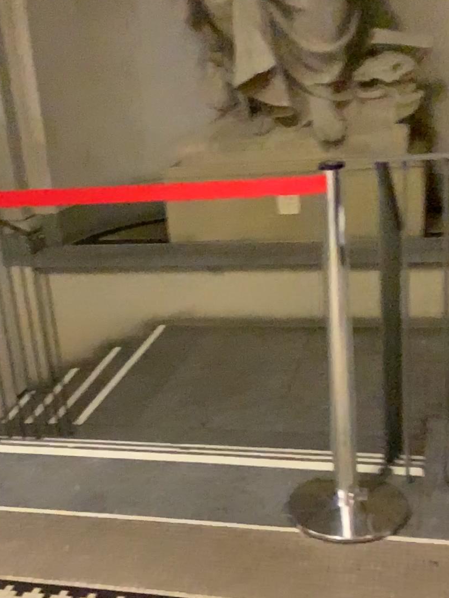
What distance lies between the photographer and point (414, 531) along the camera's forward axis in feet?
7.94

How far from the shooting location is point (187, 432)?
13.5ft

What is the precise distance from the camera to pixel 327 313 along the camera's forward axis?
7.89ft

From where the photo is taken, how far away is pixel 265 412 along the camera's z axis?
431 cm

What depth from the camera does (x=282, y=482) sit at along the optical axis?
2.77 metres

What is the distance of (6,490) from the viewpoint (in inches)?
112

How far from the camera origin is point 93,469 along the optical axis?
9.45 ft

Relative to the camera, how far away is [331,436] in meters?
2.51
